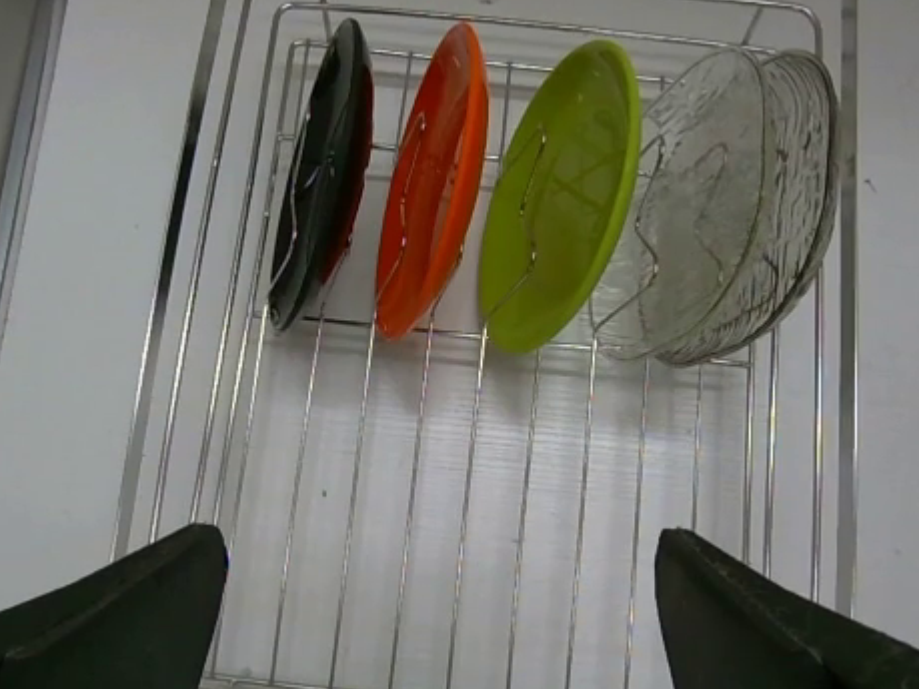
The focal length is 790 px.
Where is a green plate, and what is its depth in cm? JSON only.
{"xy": [565, 189], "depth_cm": 37.2}
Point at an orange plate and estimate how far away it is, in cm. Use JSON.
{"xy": [445, 137], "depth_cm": 36.8}
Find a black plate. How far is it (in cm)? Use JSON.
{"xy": [333, 149], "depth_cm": 35.4}
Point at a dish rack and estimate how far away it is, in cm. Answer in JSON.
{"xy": [441, 507], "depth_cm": 43.6}
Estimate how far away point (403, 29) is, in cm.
48.7
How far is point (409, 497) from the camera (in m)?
0.43
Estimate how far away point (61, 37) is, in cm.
48.8
